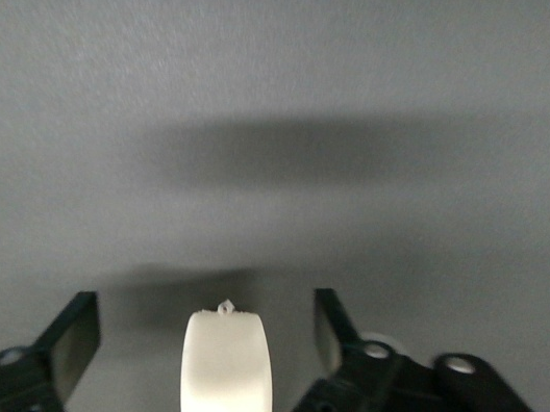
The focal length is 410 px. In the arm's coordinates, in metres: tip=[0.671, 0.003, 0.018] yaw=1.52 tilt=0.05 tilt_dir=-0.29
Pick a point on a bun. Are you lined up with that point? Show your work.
Bun: at (225, 362)
Going straight down, the gripper lands at: (208, 319)
Gap right in the image ≈ 0.008 m
Gap up in the image ≈ -0.002 m
Image right, in the arm's axes = (cos(yaw), sin(yaw)) = (cos(1.52), sin(1.52)) = (0.051, 0.999)
Image up, in the arm's axes = (-sin(yaw), cos(yaw)) = (-0.999, 0.051)
Move = gap right · image right + gap up · image up = 0.008 · (0.051, 0.999) + (-0.002) · (-0.999, 0.051) = (0.002, 0.008) m
Target = tip + move = (0.671, 0.003) + (0.002, 0.008) = (0.673, 0.011) m
Length of the move = √(0.002² + 0.008²) = 0.008 m
Lined up (within 0.02 m)? 0.008 < 0.02, so yes
